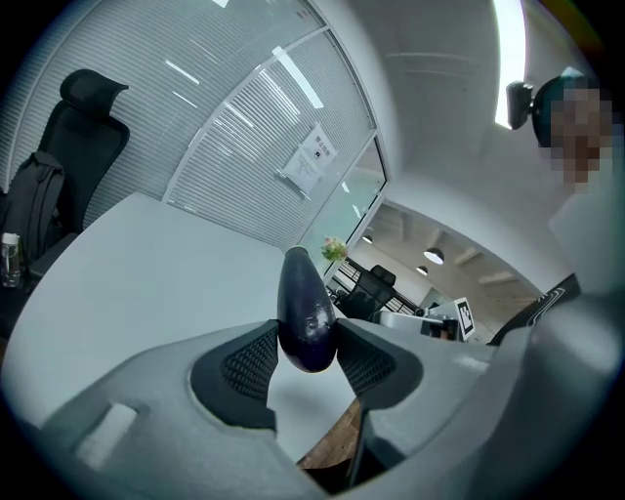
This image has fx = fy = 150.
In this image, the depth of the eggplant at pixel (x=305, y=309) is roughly 0.11 m.
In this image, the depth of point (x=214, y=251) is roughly 0.54 m.
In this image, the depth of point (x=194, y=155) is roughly 0.58 m.
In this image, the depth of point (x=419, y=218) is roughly 1.98 m.
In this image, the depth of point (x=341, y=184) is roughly 1.43 m.
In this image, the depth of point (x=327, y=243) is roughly 0.70 m.
